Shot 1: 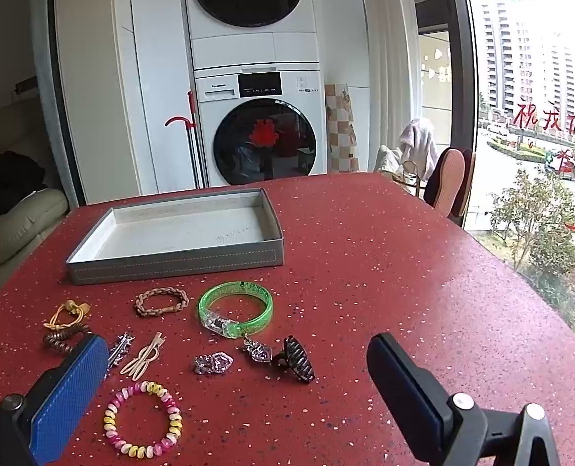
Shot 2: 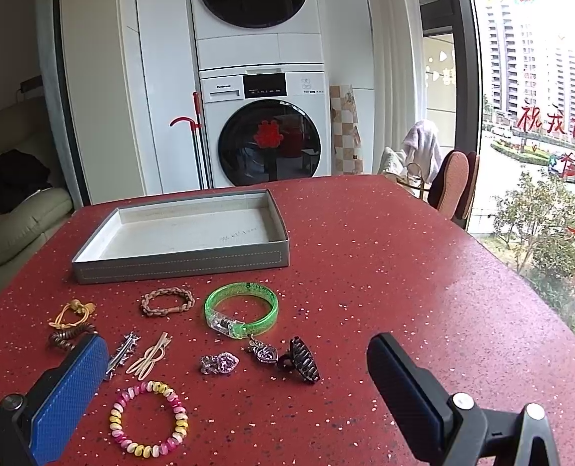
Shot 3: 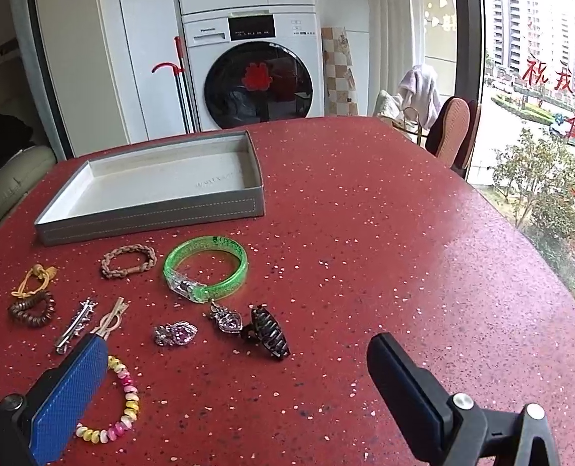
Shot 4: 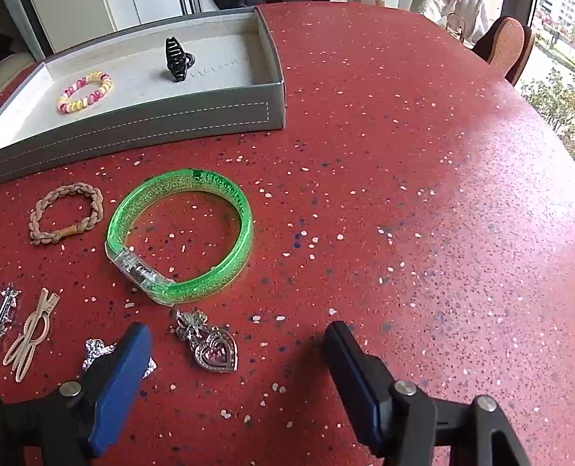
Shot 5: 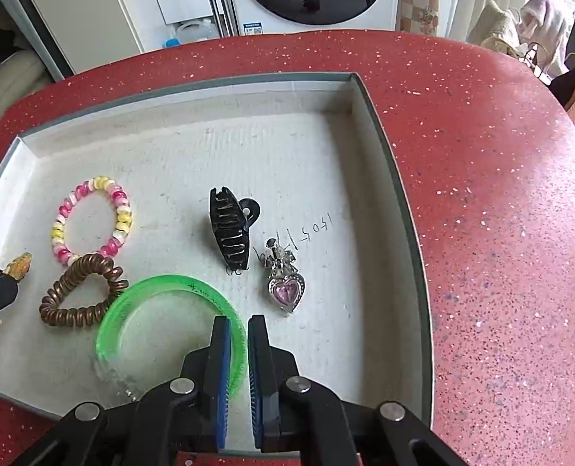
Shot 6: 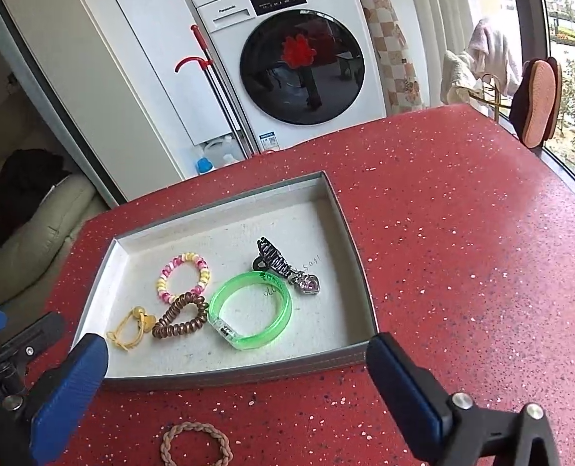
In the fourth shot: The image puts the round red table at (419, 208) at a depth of seventeen centimetres.
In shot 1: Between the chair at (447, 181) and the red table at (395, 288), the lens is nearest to the red table.
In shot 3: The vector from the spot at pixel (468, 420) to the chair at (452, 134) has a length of ninety-four centimetres.
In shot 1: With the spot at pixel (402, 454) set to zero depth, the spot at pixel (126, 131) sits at eighty-six centimetres.
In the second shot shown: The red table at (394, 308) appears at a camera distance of thirty-one centimetres.
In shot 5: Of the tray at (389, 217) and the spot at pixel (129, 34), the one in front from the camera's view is the tray at (389, 217).
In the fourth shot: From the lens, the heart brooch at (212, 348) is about twelve centimetres away.
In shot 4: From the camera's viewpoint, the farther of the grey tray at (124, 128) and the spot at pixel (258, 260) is the grey tray at (124, 128).
